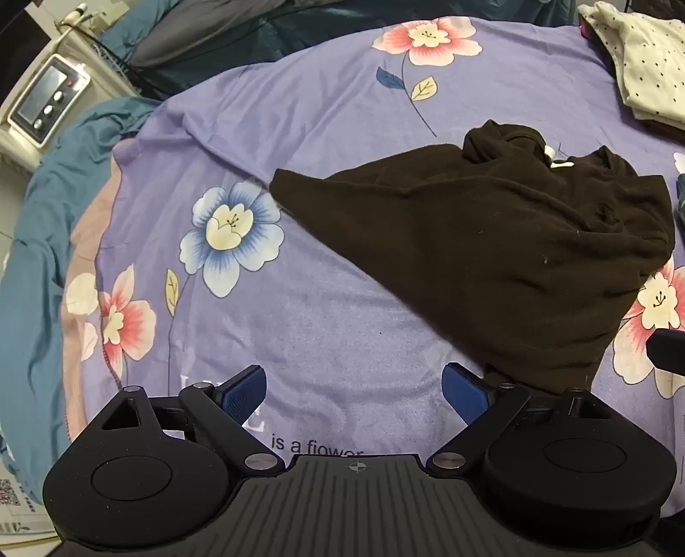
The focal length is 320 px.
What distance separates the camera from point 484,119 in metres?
0.29

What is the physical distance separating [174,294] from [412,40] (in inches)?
18.46

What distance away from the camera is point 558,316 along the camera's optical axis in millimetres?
216

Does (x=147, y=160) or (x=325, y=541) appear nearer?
(x=325, y=541)

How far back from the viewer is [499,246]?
23.8cm

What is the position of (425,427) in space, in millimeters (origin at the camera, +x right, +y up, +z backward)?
(60, -108, -232)

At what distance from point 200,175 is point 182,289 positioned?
153 millimetres

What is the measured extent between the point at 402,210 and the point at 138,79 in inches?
49.49

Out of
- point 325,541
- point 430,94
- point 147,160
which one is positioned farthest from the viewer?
point 147,160

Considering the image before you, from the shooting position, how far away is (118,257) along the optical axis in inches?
14.17

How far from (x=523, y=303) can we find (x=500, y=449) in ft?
0.65

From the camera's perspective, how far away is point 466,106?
301 mm

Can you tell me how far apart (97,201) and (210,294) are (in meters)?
0.32

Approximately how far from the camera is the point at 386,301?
10.46 inches

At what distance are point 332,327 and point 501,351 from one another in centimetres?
14.0

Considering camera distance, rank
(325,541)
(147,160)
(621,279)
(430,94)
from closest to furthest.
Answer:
(325,541) → (621,279) → (430,94) → (147,160)

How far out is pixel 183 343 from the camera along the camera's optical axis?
0.30 metres

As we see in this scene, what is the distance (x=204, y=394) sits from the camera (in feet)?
0.30

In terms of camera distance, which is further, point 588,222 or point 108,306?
point 108,306

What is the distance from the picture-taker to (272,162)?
1.097 ft

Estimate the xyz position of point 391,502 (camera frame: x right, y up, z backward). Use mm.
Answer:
(8, -39, -50)

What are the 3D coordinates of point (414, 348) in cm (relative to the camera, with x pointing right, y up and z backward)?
(5.2, -4.6, -25.2)

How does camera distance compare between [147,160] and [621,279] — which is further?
[147,160]
